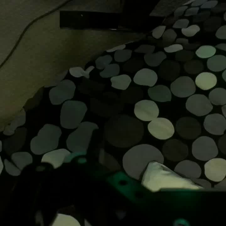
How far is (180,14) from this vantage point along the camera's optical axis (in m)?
0.57

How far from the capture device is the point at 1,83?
1.23m

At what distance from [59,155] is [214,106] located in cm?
34.5

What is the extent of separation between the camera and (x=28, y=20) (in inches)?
46.98

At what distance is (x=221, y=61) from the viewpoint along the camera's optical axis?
0.49m

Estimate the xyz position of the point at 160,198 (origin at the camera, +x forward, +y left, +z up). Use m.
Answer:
(0.083, -0.017, -0.031)

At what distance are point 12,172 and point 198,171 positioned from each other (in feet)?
1.28

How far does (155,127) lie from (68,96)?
0.21 meters

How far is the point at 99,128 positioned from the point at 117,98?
0.257ft

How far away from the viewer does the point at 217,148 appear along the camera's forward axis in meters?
0.47

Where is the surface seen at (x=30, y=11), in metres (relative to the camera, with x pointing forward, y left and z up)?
(1.190, 0.416, 0.518)

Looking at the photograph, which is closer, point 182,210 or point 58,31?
point 182,210

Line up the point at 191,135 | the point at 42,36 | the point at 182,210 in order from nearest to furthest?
the point at 182,210 → the point at 191,135 → the point at 42,36

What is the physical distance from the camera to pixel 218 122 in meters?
0.48

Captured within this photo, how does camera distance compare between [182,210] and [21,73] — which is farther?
[21,73]

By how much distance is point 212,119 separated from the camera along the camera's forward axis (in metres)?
0.48

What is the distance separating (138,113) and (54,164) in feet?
0.68

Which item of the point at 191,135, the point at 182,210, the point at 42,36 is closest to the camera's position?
the point at 182,210

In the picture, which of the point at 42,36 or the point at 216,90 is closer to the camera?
the point at 216,90

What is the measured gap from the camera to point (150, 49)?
0.54 meters

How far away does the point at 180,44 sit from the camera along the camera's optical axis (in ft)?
1.72

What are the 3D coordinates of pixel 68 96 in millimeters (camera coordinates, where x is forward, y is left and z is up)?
(522, 100, 36)

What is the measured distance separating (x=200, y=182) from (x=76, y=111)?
30.4 cm
